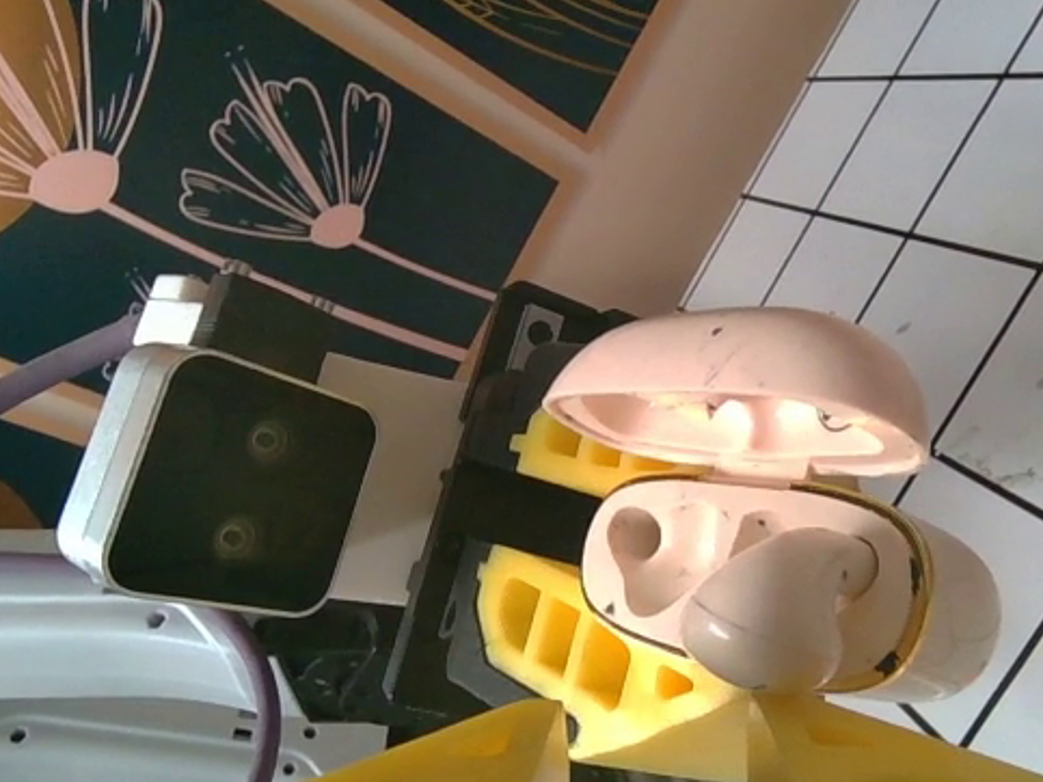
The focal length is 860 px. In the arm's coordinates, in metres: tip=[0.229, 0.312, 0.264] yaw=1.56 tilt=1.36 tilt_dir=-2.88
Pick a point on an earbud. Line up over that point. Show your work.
Earbud: pixel (778, 610)
Going straight down, the gripper lands: right of the picture
Gap right in the picture ≈ 0.020 m, ignoring height (the point only appears left of the landing spot because of the viewpoint)
Gap up in the picture ≈ 0.007 m
Picture right, in the arm's axes = (cos(yaw), sin(yaw)) = (cos(1.56), sin(1.56)) = (0.011, 1.000)
Picture up, in the arm's axes = (-sin(yaw), cos(yaw)) = (-1.000, 0.011)
Move = gap right * picture right + gap up * picture up = 0.020 * (0.011, 1.000) + 0.007 * (-1.000, 0.011) = (-0.007, 0.020) m
Goal = tip + move = (0.229, 0.312) + (-0.007, 0.020) = (0.222, 0.332) m
Length of the move = sqrt((-0.007)^2 + 0.020^2) = 0.021 m
Lined up before the move (within 0.02 m)? 0.021 >= 0.02, so no
